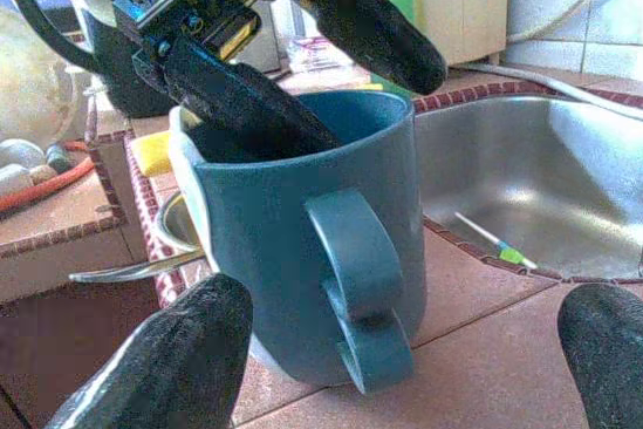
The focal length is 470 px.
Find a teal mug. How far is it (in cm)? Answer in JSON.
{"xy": [319, 232], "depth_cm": 12.1}
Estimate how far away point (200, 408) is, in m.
0.073
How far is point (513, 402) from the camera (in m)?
0.166
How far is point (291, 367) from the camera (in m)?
0.161
